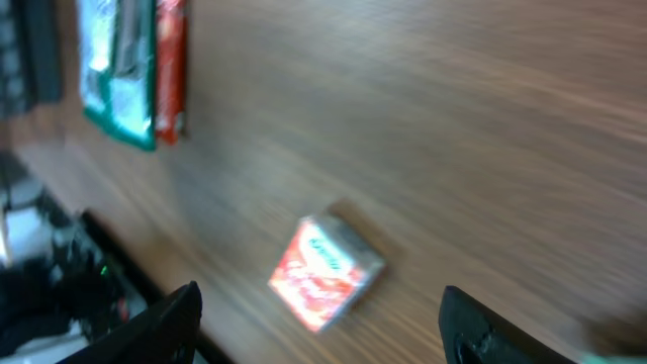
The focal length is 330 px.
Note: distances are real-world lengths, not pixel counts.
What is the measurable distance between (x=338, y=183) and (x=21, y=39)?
1.595 ft

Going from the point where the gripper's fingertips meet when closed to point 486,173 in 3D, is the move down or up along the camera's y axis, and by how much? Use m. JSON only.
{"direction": "up", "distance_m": 0.039}

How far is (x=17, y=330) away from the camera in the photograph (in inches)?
13.17

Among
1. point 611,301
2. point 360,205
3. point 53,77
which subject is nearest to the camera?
point 611,301

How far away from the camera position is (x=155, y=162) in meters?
0.36

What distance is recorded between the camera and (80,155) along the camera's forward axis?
499mm

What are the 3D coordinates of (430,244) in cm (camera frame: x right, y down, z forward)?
(6.5, 3.7, 19.3)

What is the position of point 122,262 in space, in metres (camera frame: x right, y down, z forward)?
(-0.277, 0.113, 0.456)

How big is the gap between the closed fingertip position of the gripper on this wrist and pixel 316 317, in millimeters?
145

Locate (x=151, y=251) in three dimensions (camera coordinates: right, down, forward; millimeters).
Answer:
(-220, 91, 424)

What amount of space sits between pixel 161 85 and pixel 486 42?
272mm

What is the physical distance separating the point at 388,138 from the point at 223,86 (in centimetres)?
15.0

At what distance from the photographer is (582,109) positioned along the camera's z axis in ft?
0.45

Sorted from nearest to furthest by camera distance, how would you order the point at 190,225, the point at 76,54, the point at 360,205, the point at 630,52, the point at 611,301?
the point at 630,52 → the point at 611,301 → the point at 360,205 → the point at 190,225 → the point at 76,54

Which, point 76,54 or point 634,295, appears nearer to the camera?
point 634,295

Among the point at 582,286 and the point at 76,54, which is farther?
the point at 76,54

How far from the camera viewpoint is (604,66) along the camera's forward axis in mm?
131

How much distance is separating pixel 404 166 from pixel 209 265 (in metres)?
0.25

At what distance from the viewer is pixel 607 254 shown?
0.472ft

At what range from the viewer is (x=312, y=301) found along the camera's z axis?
0.741ft

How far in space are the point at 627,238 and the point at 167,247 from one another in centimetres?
40.9

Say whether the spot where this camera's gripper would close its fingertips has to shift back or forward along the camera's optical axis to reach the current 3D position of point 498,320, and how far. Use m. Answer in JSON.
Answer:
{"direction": "back", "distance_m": 0.024}

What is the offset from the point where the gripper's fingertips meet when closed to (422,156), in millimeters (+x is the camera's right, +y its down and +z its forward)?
(57, -49, 89)

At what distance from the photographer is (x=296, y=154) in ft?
0.78

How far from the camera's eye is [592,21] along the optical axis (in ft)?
0.43

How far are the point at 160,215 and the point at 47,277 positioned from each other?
0.20 metres

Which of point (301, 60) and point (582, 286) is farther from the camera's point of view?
point (301, 60)
